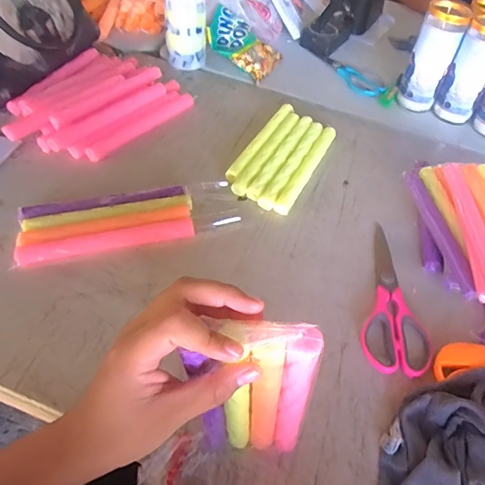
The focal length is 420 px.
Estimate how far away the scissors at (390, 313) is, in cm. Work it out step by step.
Edge pixels: (373, 233), (429, 366)
Actual size across the line of sight ~ 17.4 cm
Size in the image = sqrt((429 - 373)**2 + (366 - 233)**2) = 144 px
Depth = focal length * actual size / size in the image = 420 * 17.4 / 144 = 50.7 cm
